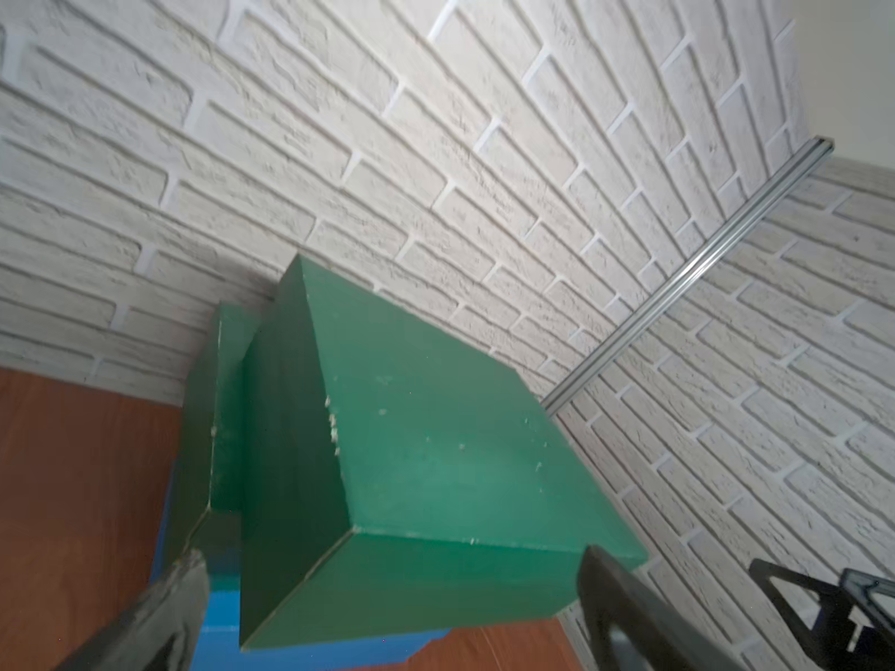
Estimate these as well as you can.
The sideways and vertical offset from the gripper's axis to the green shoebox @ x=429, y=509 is 0.016 m to the right and 0.074 m down.
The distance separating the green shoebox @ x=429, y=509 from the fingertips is 0.108 m.
